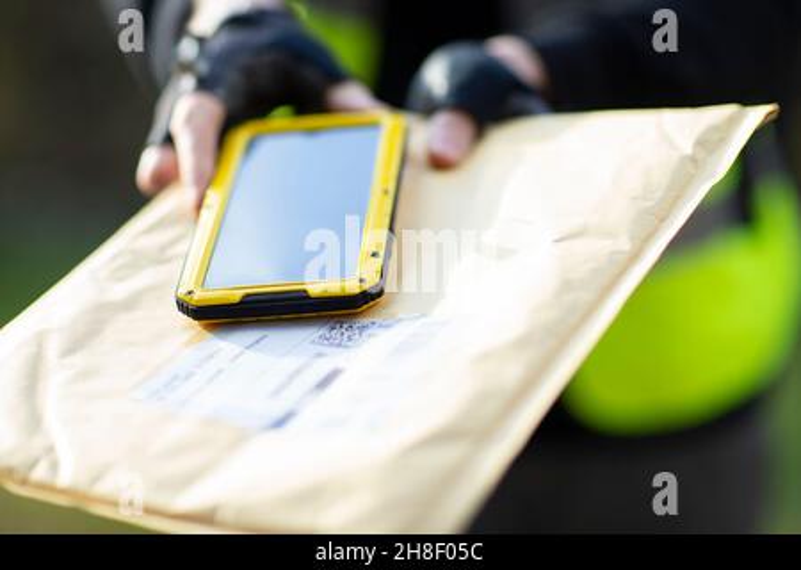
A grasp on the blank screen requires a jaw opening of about 68 millimetres.
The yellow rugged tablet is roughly 93 millimetres across.
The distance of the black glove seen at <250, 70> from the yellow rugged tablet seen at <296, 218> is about 127 millimetres.
